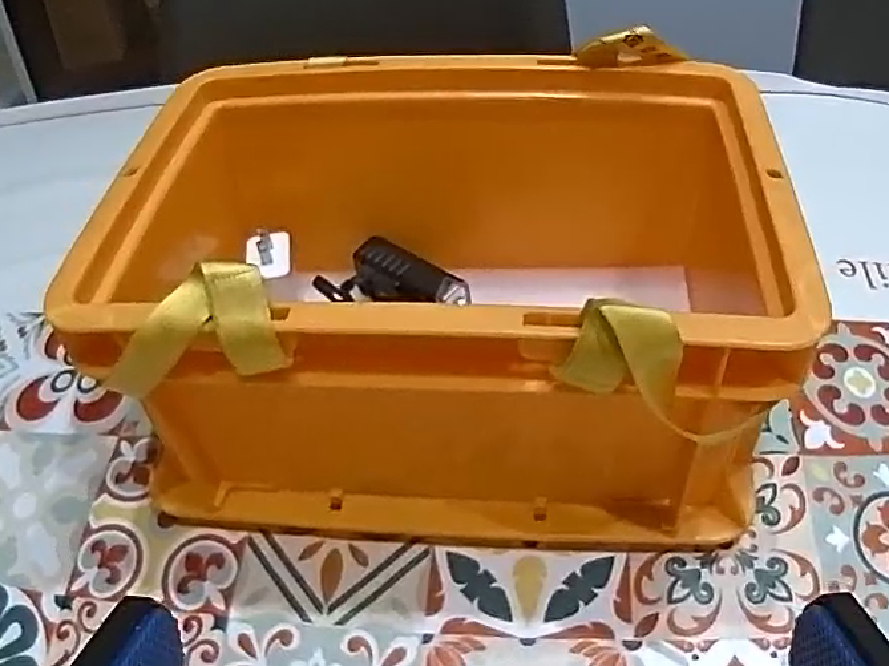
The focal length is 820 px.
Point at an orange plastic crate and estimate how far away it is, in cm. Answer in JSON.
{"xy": [448, 438], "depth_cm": 33.2}
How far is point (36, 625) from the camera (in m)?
0.353
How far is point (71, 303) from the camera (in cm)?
28.8
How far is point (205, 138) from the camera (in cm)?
39.1
